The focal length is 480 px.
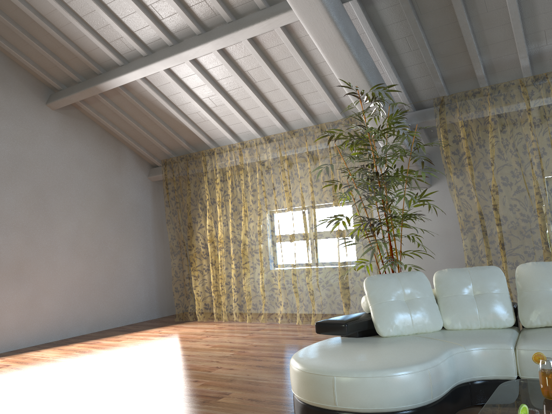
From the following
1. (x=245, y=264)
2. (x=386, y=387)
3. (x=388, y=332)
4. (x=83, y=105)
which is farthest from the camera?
(x=245, y=264)

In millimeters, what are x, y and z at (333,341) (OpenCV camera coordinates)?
(382, 896, 3184)

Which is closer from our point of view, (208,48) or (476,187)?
(208,48)

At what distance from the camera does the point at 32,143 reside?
6454mm

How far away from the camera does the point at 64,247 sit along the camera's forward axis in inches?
263

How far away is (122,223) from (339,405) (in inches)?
230

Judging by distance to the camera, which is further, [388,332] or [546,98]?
[546,98]

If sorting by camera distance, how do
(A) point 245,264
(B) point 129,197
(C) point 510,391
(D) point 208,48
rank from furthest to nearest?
(A) point 245,264
(B) point 129,197
(D) point 208,48
(C) point 510,391

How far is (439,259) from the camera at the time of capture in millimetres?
6169

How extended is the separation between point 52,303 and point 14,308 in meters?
0.51

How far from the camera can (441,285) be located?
337cm

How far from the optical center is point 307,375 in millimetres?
2594

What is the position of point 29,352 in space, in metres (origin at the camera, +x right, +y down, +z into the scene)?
(-2.96, 1.74, 5.74)

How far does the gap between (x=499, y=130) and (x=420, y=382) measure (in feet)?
32.4

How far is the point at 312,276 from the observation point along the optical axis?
14.1 metres

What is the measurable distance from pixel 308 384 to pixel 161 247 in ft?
19.8

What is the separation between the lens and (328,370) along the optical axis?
8.29ft

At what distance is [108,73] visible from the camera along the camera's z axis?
605cm

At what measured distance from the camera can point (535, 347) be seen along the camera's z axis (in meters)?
2.71

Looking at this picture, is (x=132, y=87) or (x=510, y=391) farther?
(x=132, y=87)

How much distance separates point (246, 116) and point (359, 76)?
7.25 feet

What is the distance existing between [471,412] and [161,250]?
20.6ft

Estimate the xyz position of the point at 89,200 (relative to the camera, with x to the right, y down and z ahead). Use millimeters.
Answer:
(-2773, -92, 7098)
